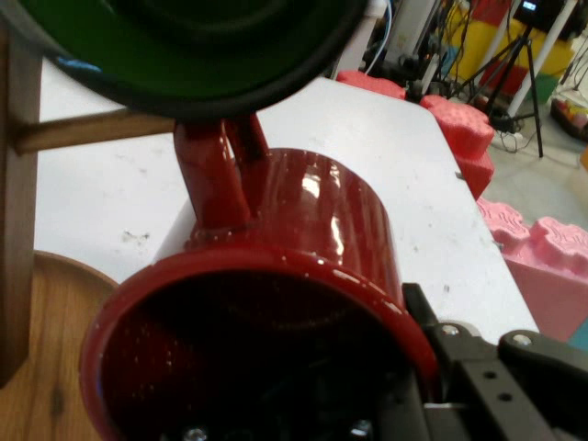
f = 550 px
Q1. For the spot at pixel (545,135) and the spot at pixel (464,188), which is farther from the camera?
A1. the spot at pixel (545,135)

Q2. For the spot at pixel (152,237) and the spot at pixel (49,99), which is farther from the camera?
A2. the spot at pixel (49,99)

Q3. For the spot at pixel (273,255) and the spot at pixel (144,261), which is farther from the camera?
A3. the spot at pixel (144,261)

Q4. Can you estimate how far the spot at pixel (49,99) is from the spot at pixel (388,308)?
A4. 0.46 m

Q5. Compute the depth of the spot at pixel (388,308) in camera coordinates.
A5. 0.12 m

